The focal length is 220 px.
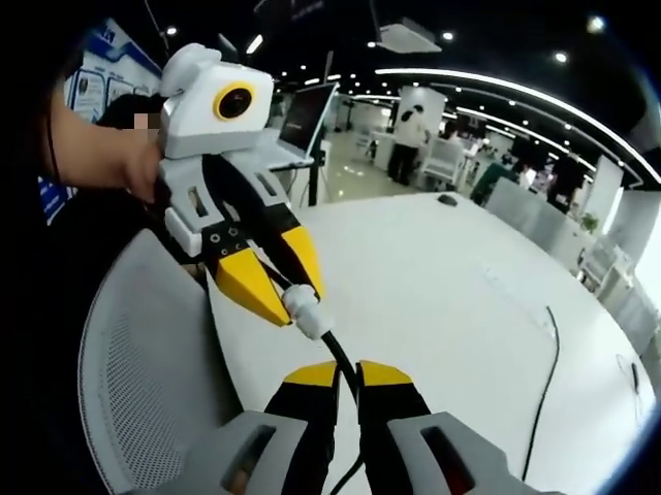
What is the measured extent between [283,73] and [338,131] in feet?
7.22

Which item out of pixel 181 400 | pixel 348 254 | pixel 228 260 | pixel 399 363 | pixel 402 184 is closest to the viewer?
pixel 228 260

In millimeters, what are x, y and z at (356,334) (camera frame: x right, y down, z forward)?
(25, 121, 324)

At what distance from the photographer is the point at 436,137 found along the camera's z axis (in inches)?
96.15

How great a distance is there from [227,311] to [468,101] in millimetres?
6500

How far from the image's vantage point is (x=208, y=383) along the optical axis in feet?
0.72

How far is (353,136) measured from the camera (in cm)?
467.9

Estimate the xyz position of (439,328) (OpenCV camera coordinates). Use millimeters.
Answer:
(175, 127, 345)

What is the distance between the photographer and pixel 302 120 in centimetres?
59.5

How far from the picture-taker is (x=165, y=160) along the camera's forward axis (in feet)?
0.32

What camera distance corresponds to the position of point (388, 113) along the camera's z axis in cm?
458.4

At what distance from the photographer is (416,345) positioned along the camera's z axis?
0.31 meters

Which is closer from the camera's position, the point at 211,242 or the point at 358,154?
the point at 211,242

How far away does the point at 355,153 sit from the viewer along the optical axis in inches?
175.16

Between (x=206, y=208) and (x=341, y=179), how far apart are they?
3.43m

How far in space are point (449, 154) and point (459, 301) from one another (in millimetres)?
2716

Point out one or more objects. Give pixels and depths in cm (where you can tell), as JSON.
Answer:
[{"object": "gland", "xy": [302, 305], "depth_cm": 11.5}, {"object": "black cable", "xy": [336, 345]}]

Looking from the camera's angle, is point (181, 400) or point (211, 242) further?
point (181, 400)
